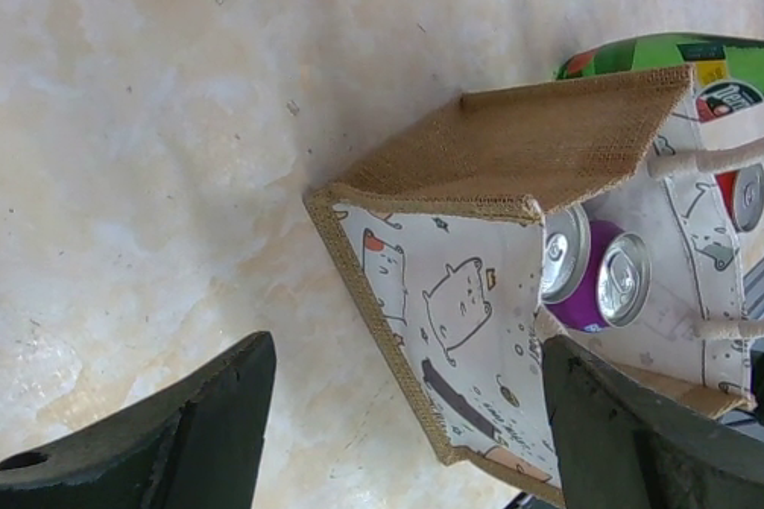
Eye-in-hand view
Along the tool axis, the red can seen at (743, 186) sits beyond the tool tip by 237mm.
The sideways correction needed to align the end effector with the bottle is 200mm to the right.
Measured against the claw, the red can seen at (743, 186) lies right.
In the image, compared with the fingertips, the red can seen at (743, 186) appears higher.
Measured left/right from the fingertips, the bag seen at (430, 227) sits 9mm to the right.
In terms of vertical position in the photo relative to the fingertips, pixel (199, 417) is further down.
